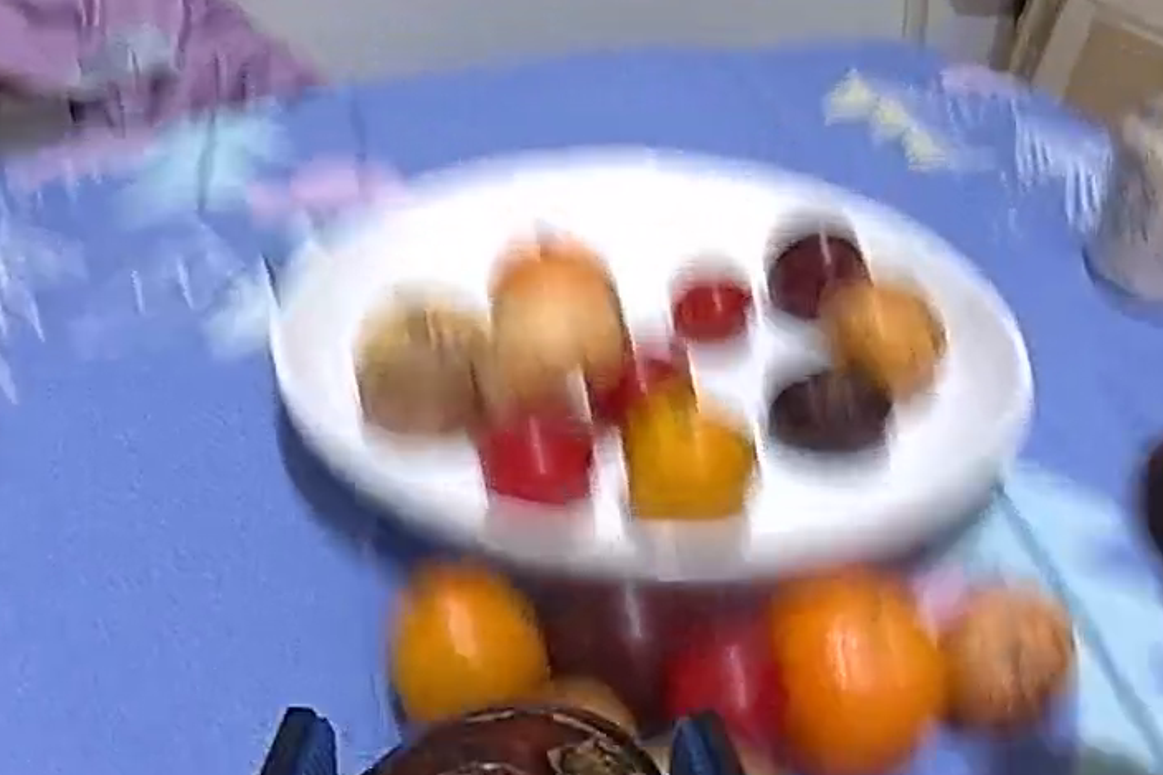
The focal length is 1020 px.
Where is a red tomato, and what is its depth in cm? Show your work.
Pixel: (536, 453)
Opposite edges: (480, 453), (592, 461)
Apparent size = sqrt((592 - 480)**2 + (461 - 453)**2) = 112 px
True size ~ 3.1 cm
Distance = focal length * true size / apparent size = 1020 * 3.1 / 112 = 28.2 cm
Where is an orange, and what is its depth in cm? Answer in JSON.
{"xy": [848, 640], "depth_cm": 21.7}
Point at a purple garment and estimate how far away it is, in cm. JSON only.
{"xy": [132, 35], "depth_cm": 99.2}
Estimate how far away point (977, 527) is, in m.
0.30
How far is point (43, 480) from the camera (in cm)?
33.3
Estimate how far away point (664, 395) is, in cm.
28.0
